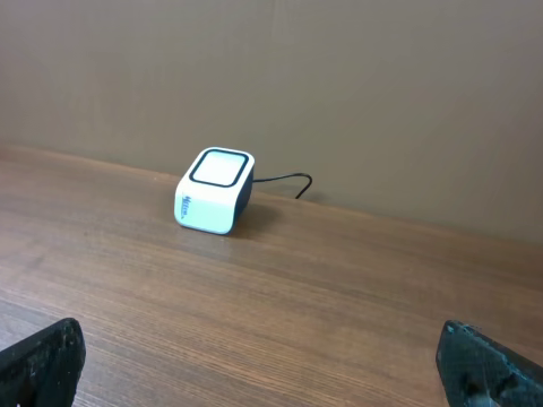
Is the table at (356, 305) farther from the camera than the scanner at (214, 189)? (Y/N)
N
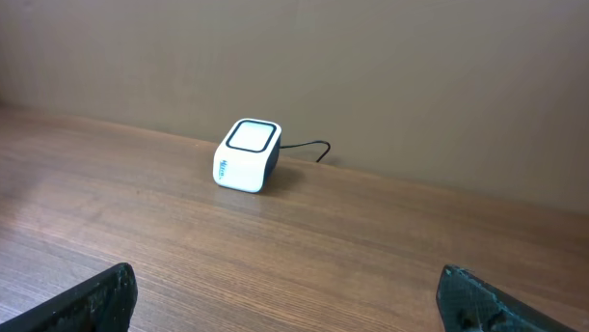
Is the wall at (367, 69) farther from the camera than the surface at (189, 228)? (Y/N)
Y
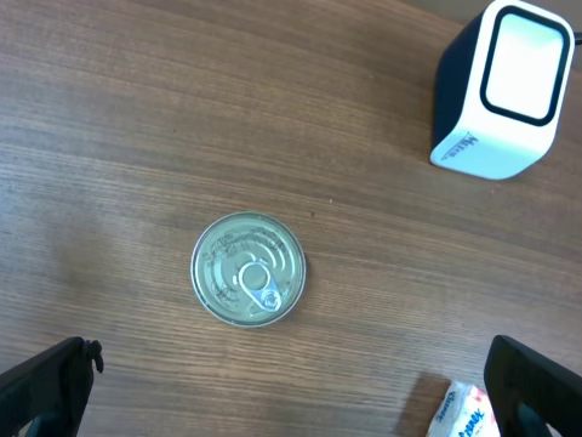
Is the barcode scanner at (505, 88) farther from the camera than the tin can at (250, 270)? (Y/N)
Y
